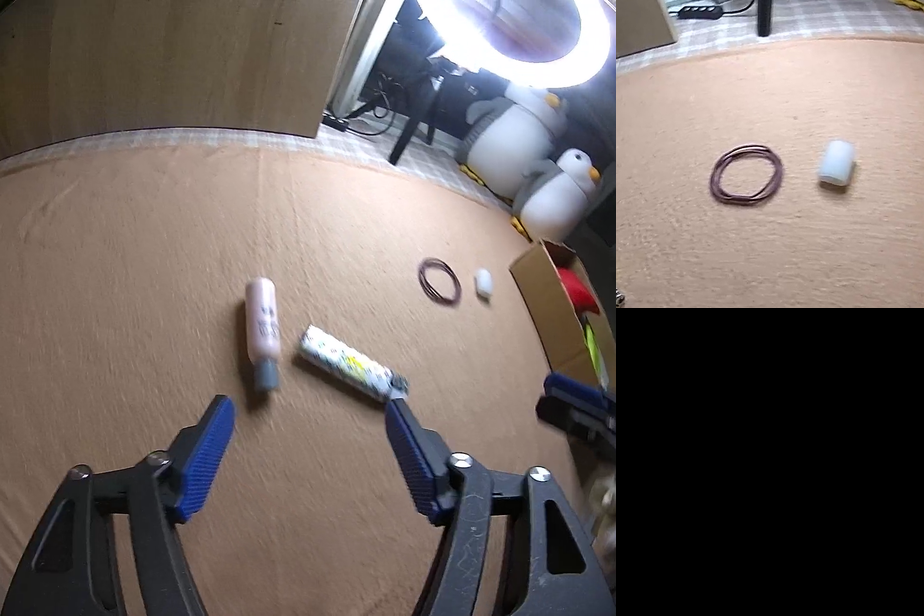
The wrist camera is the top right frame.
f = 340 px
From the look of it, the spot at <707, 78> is 13.2 in from the camera.
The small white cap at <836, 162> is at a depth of 9.0 in.
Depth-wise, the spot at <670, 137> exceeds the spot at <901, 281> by 4.2 in.
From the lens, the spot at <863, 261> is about 7.5 in away.
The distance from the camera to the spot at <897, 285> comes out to 7.0 in.
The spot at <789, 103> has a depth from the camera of 11.4 in.
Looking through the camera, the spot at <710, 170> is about 10.0 in away.
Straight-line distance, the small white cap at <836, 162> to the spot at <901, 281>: 3.4 in.
